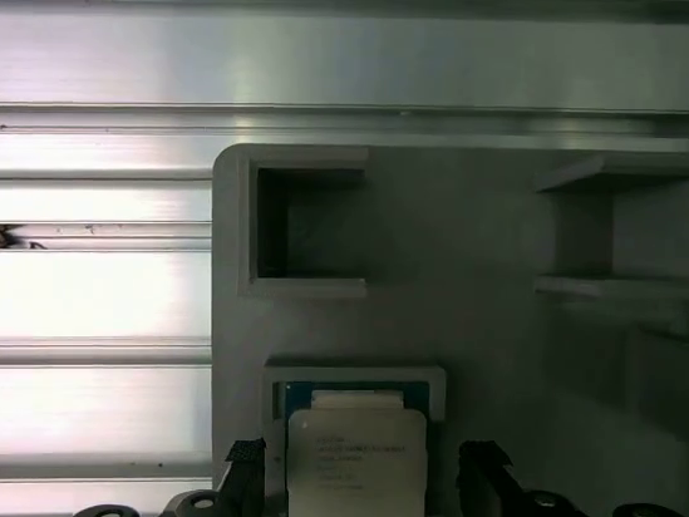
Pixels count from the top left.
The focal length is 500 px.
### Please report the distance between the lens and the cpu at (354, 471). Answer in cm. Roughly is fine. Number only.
15

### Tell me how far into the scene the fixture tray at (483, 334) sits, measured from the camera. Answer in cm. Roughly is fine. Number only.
17

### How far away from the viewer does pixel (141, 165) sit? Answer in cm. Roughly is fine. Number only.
17

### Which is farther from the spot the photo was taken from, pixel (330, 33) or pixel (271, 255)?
pixel (330, 33)

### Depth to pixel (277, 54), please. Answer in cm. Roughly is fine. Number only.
17

